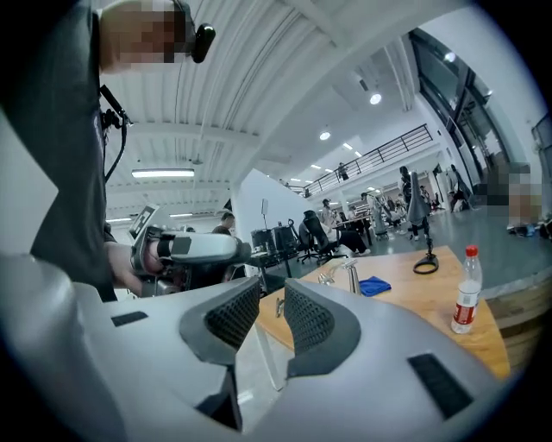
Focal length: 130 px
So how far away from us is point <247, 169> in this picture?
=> Roughly 284.0 cm.
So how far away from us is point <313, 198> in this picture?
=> Roughly 587.3 cm.
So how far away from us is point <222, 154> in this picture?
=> Roughly 243.0 cm.
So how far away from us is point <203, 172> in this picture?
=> Roughly 284.4 cm.
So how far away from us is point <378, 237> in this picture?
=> Roughly 309.9 cm.
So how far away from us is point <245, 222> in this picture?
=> Roughly 348.8 cm.
